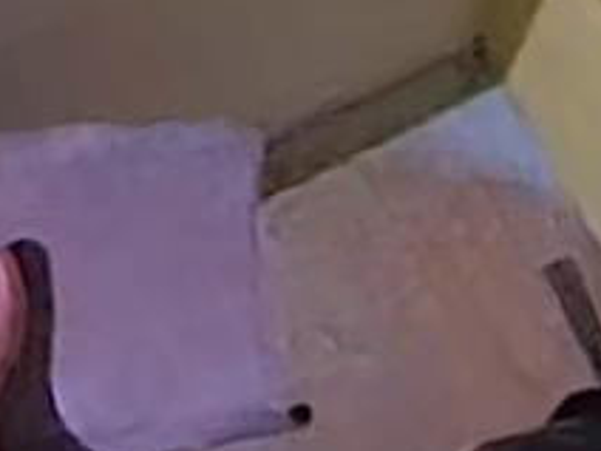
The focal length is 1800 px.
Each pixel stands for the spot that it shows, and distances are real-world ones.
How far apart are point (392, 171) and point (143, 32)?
0.773 meters

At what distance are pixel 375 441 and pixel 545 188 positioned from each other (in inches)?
11.65

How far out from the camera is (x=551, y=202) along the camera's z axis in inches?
68.41

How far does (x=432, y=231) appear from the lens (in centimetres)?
171.9

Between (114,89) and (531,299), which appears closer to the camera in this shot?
(114,89)

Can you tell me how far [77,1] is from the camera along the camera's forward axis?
0.972 meters

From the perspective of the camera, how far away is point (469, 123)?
68.89 inches

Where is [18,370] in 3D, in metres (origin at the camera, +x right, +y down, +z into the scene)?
(-0.078, 0.040, 0.502)

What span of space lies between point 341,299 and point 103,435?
1.209 meters

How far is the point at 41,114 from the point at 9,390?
495mm

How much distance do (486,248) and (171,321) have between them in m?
1.234

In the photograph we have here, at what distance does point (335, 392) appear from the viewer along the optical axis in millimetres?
1688

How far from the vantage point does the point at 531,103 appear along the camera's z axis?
1873mm

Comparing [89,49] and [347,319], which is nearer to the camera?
[89,49]

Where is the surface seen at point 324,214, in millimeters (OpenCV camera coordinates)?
(23, -11, 1729)

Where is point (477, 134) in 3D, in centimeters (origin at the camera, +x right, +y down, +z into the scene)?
(17.3, -8.8, 175.1)

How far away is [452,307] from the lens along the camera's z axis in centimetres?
170.0

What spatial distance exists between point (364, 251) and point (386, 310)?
6.1 centimetres

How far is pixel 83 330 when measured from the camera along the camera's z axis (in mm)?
503

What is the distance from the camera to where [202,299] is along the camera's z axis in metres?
0.488
